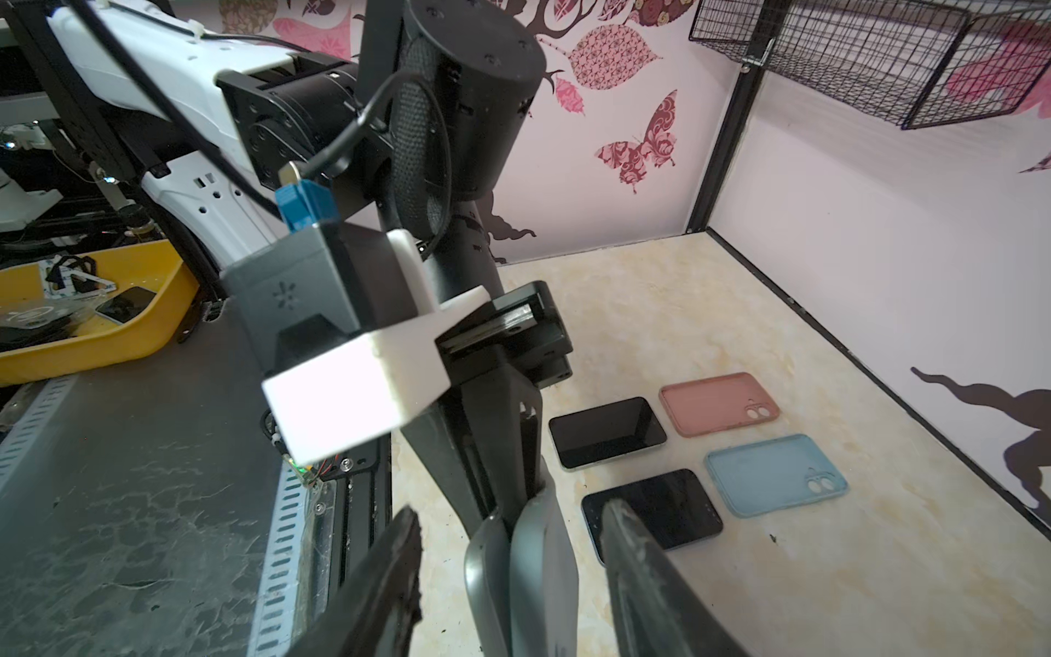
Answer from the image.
### If this photo were printed and then turned round through a half circle, which side would the blue case at pixel <773, 475> be on, left or right?
left

### Suppose the image is cut in two down the middle and only the right piece is saved. Is the pink case at pixel <719, 401> in the saved piece?
yes

### Does the blue case at pixel <773, 475> come after or before the image centre in a right-to-left scan?
before

